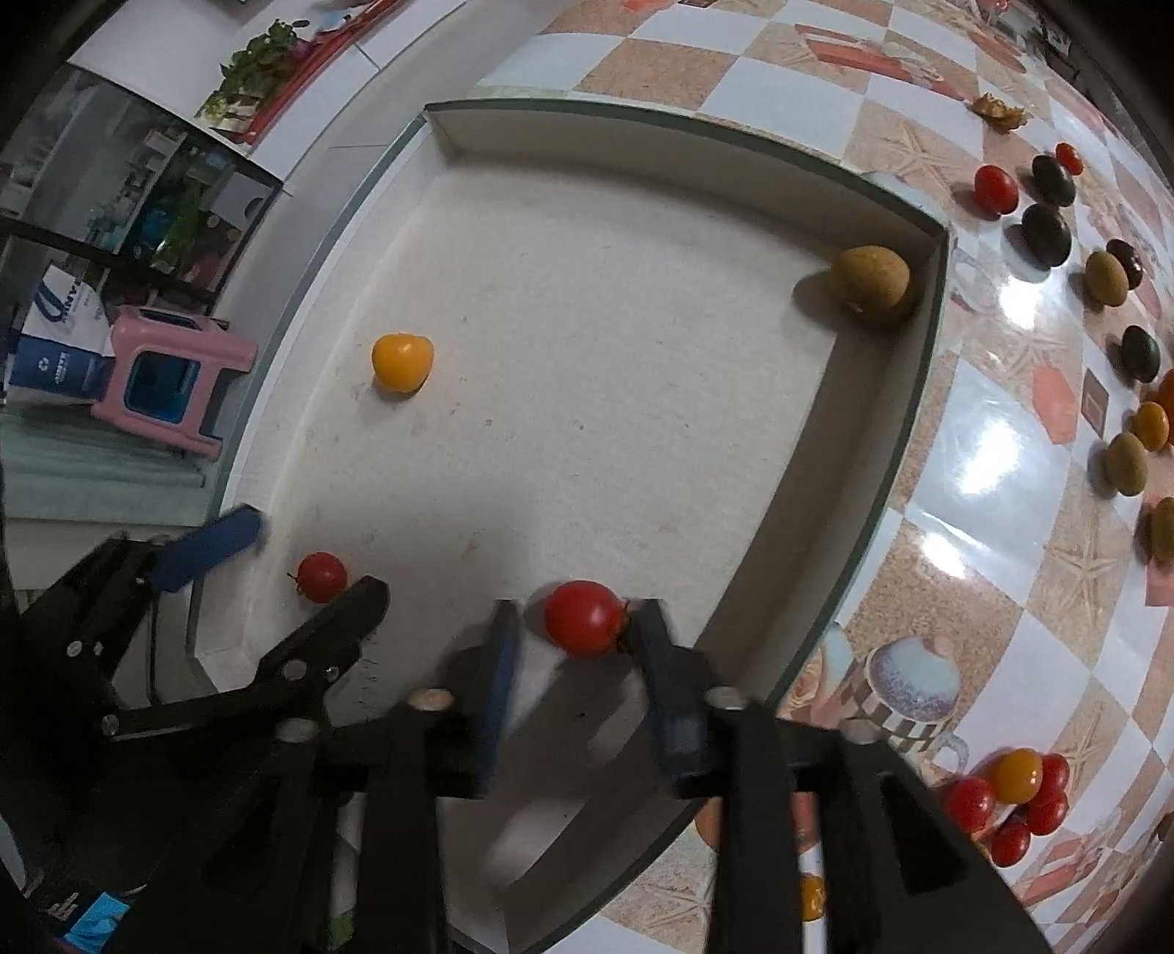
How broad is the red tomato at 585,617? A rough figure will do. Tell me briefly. I'd put it at 2 centimeters.
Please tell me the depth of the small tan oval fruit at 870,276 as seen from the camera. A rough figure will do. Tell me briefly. The depth is 10 centimeters.
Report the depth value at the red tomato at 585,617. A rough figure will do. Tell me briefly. The camera is 11 centimeters from the red tomato at 585,617.
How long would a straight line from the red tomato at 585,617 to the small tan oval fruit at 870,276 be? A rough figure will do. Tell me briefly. Roughly 13 centimeters in a straight line.
